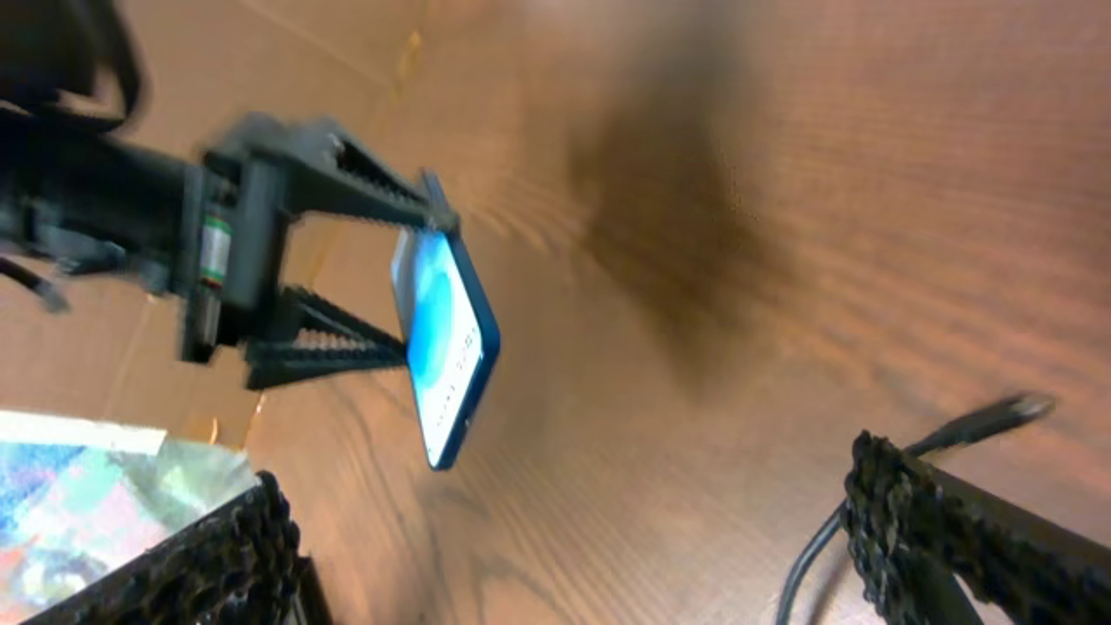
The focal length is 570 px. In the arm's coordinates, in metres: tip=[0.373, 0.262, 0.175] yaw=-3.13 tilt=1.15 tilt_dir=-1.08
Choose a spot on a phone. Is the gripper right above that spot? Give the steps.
Phone: at (448, 327)
Spot straight below the gripper: (902, 577)
Gap right in the picture ≈ -0.098 m
Gap up in the picture ≈ 0.087 m
Picture right, in the arm's axes = (cos(yaw), sin(yaw)) = (cos(-3.13), sin(-3.13)) = (-1.000, -0.012)
Picture up, in the arm's axes = (-sin(yaw), cos(yaw)) = (0.012, -1.000)
Move = gap right * picture right + gap up * picture up = -0.098 * (-1.000, -0.012) + 0.087 * (0.012, -1.000) = (0.099, -0.086) m
Target = tip + move = (0.373, 0.262) + (0.099, -0.086) = (0.472, 0.176) m
Distance to move = sqrt(0.099^2 + (-0.086)^2) = 0.131 m
Lined up (within 0.02 m)? 0.131 >= 0.02, so no
